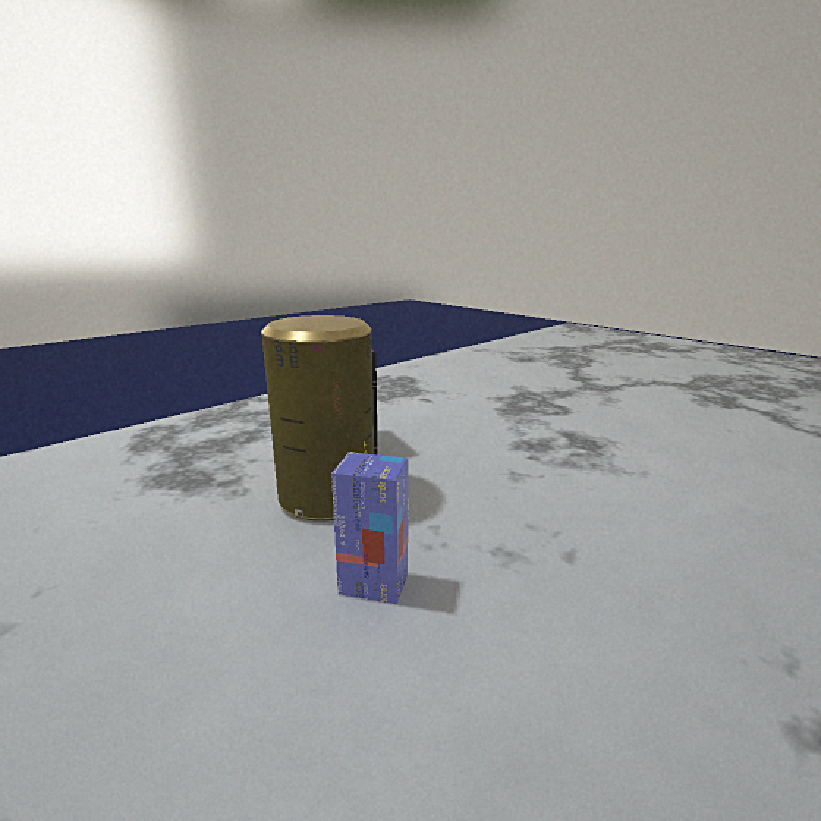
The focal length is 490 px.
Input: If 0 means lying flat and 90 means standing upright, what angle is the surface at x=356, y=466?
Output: 1 degree
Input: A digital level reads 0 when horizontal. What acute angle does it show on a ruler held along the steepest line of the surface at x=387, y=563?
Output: 90 degrees
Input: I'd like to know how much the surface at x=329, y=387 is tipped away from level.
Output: 90 degrees
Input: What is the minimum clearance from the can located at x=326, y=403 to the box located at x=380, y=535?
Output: 4.6 centimetres
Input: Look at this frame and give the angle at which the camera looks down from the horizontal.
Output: 20 degrees
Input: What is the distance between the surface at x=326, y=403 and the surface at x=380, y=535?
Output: 8.8 centimetres
